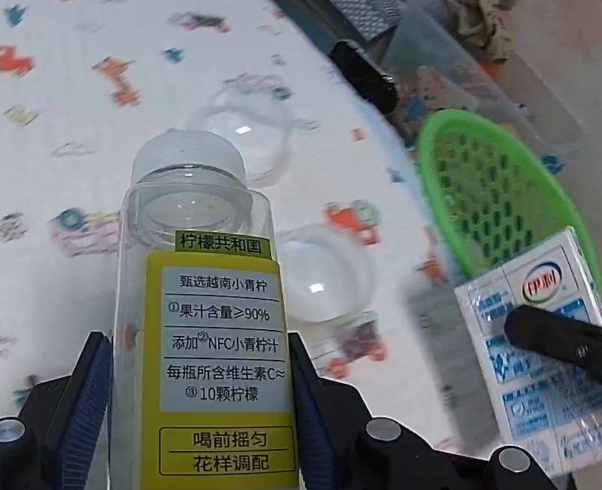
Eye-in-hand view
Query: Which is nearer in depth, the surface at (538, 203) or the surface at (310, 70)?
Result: the surface at (310, 70)
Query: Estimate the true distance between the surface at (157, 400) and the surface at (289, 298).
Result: 15.3 cm
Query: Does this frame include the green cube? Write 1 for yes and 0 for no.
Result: 0
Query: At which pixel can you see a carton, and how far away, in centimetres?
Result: (538, 408), 18.5 cm
